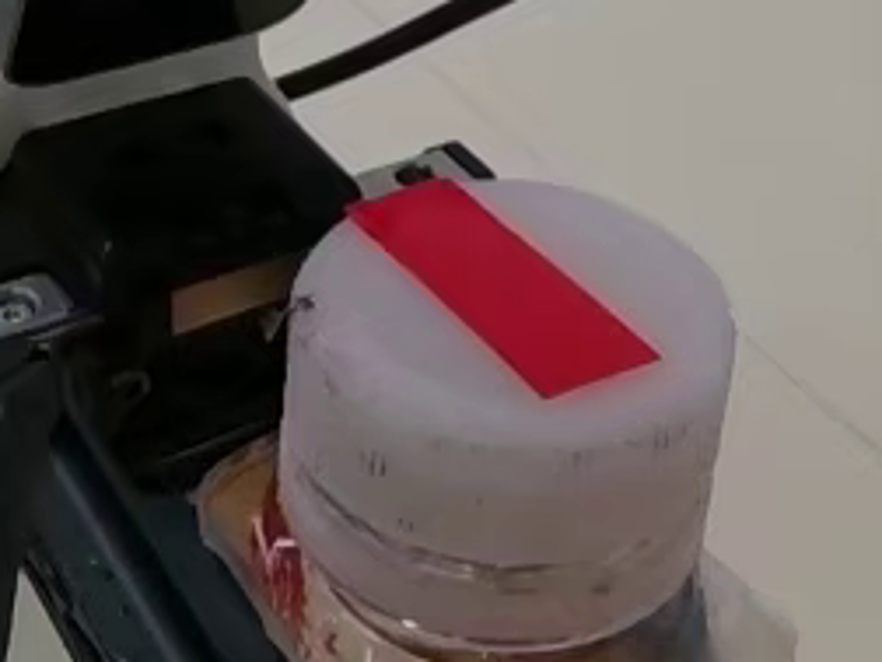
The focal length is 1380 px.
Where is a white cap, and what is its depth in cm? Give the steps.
Pixel: (491, 513)
Edges: (288, 391), (720, 434)
Size in the image = √((720 - 288)² + (434 - 391)²) = 434 px
Real size ≈ 3.4 cm
Depth = focal length · real size / size in the image = 1380 · 3.4 / 434 = 10.8 cm
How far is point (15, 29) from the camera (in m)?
0.14
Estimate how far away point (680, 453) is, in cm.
10.5
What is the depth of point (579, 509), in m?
0.10
